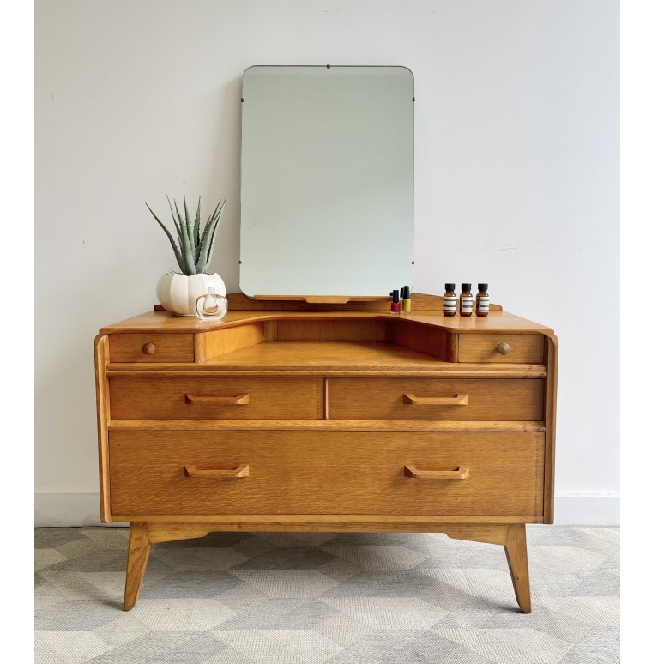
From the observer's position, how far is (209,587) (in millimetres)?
2082

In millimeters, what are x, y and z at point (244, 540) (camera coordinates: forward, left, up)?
(2449, 347, -828)

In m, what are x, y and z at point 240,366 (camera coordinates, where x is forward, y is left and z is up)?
(1.88, 0.28, -0.11)

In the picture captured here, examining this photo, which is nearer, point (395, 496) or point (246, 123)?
point (395, 496)

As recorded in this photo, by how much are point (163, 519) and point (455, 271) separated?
1.47 metres

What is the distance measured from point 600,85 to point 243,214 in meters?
1.53

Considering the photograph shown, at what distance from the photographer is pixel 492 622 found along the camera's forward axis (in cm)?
188

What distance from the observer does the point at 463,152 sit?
8.22 feet

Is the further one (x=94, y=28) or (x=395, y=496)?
(x=94, y=28)

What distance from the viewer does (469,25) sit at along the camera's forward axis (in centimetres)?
246

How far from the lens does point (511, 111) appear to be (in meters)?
2.49

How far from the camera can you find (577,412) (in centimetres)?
260

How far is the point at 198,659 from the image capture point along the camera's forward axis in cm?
169

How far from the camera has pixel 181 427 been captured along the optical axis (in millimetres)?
1875

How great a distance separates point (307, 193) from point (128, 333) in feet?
3.14

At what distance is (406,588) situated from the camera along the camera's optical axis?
208cm

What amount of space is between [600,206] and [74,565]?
8.12ft

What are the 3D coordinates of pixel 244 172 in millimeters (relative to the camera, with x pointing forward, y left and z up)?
(2449, 347, 634)

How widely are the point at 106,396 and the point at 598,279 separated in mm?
1963

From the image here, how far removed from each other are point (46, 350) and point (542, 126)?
2.25 m

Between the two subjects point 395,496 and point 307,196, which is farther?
point 307,196
